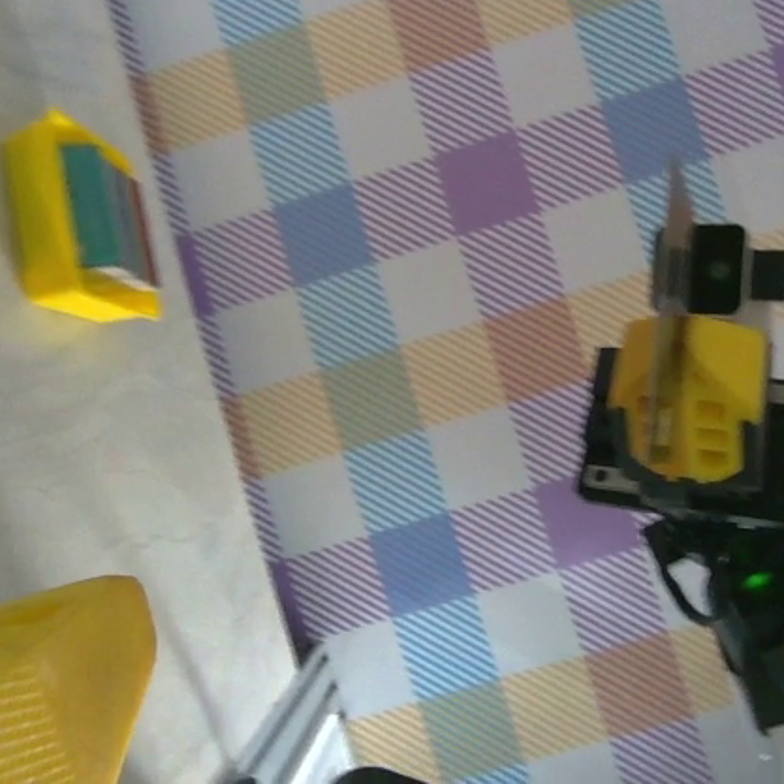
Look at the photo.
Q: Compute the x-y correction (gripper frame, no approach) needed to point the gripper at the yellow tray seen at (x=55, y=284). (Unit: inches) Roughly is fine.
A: You'd move 10 inches to the left and 4 inches down.
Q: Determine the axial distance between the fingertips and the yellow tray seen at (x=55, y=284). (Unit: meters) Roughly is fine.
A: That'd be 0.35 meters.
